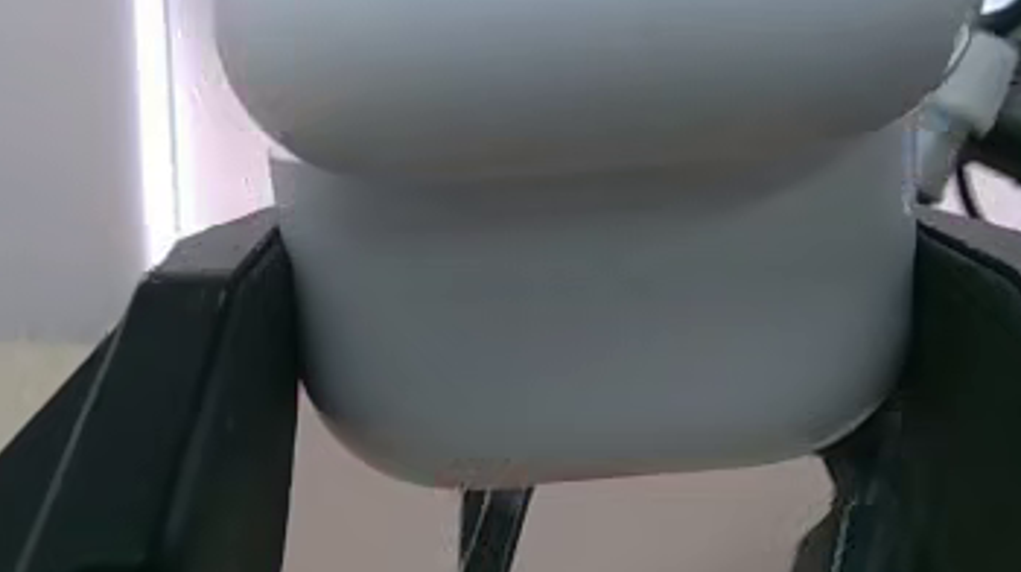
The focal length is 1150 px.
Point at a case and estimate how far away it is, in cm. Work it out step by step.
Position in the image: (599, 182)
Edges: (293, 191), (912, 134)
Size in pixels = sqrt((912 - 293)^2 + (191 - 134)^2) = 622 px
Actual size: about 4.6 cm
Depth = focal length * actual size / size in pixels = 1150 * 4.6 / 622 = 8.5 cm
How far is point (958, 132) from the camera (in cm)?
30.2
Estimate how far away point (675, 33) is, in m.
0.073
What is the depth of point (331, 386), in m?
0.091
